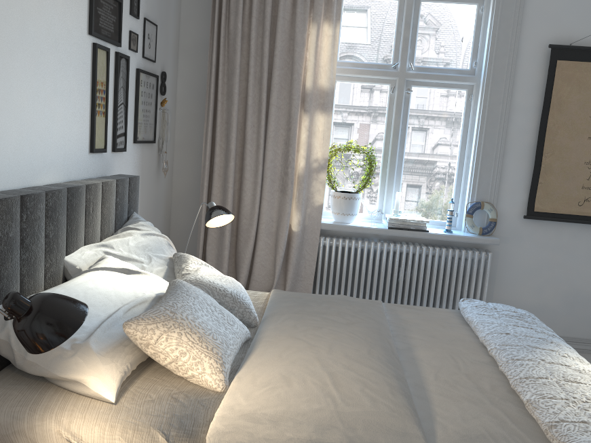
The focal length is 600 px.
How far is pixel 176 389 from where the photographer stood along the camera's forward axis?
1786 mm

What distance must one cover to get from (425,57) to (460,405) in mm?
2920

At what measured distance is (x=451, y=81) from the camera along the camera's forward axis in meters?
4.12

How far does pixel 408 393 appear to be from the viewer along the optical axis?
5.91 feet

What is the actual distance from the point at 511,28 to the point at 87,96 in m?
2.73

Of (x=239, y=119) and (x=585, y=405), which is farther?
(x=239, y=119)

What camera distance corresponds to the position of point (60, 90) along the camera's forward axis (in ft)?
8.14

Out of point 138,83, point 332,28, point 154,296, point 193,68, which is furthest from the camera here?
point 193,68

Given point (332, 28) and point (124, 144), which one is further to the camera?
point (332, 28)

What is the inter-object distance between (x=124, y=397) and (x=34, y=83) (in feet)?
4.20

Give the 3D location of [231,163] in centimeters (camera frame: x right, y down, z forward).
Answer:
(-42, -38, 392)

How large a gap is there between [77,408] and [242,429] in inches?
18.1

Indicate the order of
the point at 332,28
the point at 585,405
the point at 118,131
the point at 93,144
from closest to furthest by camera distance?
1. the point at 585,405
2. the point at 93,144
3. the point at 118,131
4. the point at 332,28

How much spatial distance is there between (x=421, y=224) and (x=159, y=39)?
80.9 inches

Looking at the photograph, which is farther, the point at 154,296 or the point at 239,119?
the point at 239,119

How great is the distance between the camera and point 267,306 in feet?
8.59

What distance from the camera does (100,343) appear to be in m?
1.77

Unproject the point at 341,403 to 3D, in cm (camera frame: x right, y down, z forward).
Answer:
(13, 51, 168)

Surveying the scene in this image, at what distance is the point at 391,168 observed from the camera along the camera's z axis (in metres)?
4.23

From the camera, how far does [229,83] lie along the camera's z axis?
393cm

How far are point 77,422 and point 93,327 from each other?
0.36 meters

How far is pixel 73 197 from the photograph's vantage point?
2.32 metres

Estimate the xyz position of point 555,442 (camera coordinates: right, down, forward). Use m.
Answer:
(0.68, 0.58, 1.58)
